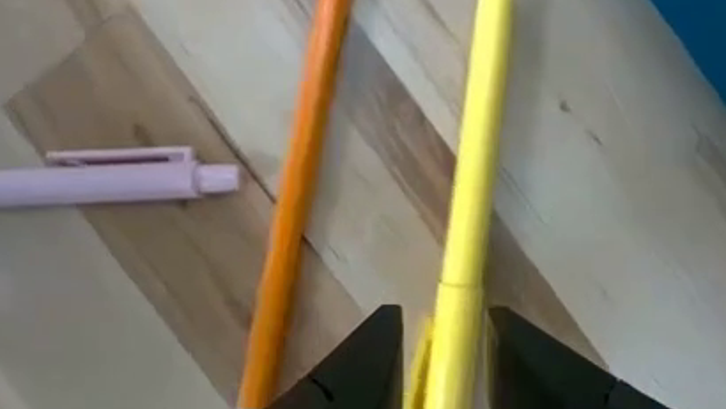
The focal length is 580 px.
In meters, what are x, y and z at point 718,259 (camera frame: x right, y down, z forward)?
(0.092, 0.014, 0.142)

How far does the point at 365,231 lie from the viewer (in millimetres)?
148

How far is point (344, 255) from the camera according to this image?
0.148 meters

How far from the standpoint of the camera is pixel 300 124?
147 millimetres

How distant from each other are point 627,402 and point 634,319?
0.089m

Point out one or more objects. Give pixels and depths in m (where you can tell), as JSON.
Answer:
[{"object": "orange pencil", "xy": [308, 160], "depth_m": 0.147}, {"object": "clip", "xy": [415, 402]}, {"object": "pale pink pen", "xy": [25, 186], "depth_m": 0.152}]

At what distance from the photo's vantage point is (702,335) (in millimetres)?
142

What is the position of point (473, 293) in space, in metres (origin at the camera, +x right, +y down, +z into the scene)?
(0.028, 0.022, 0.142)

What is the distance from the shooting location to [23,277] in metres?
0.153

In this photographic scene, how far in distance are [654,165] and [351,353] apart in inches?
4.04

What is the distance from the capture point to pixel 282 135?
15.0 cm

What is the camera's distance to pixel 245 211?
15.0 centimetres

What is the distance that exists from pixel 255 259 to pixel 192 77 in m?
0.049

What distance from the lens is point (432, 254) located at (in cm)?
14.7

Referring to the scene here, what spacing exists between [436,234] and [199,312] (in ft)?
0.212
